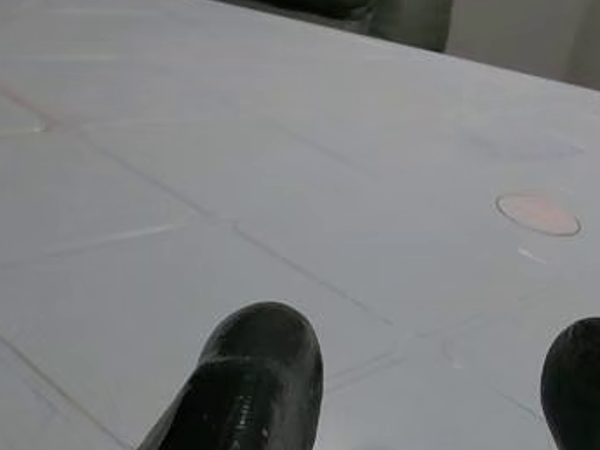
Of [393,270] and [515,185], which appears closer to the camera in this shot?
[393,270]

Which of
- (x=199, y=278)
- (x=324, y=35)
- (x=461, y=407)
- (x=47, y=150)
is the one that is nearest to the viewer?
(x=461, y=407)

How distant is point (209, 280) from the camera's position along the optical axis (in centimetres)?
26.9

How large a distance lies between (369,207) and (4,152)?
0.559ft

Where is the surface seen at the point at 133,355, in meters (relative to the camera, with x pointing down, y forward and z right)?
(0.041, 0.223, -0.051)

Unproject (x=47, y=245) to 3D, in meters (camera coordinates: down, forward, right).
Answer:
(0.008, 0.270, -0.092)

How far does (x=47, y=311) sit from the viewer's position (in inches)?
9.25

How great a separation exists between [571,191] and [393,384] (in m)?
0.264

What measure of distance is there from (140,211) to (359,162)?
0.491ft

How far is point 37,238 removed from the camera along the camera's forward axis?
274 millimetres

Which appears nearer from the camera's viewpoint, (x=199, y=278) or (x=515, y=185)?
(x=199, y=278)

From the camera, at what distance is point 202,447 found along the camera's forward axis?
65 millimetres

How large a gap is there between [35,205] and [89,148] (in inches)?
2.65

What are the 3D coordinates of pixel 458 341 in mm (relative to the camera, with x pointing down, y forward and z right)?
(45, 262, 61)

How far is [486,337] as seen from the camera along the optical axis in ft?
0.878

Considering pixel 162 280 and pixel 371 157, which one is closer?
pixel 162 280

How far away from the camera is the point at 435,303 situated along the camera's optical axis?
0.931 feet

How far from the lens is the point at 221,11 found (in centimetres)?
69.5

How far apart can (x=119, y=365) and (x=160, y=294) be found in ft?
0.138

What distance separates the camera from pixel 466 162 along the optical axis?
17.75 inches

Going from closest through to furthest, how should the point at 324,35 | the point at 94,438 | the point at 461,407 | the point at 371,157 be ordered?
the point at 94,438 → the point at 461,407 → the point at 371,157 → the point at 324,35

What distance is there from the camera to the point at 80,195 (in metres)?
0.311

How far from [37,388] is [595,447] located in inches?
6.47
